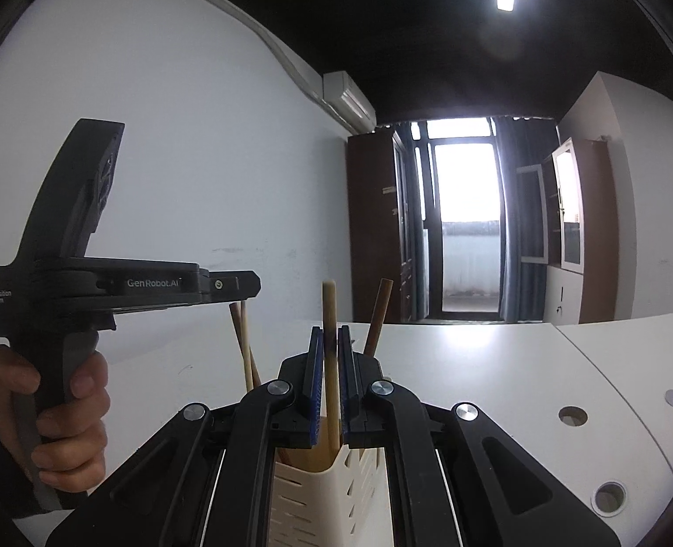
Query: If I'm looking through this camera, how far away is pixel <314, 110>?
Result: 5.5 feet
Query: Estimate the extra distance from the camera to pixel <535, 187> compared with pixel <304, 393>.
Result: 6.7 feet
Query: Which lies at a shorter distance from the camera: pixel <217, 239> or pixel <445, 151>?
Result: pixel <217, 239>
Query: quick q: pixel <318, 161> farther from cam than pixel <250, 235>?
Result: yep
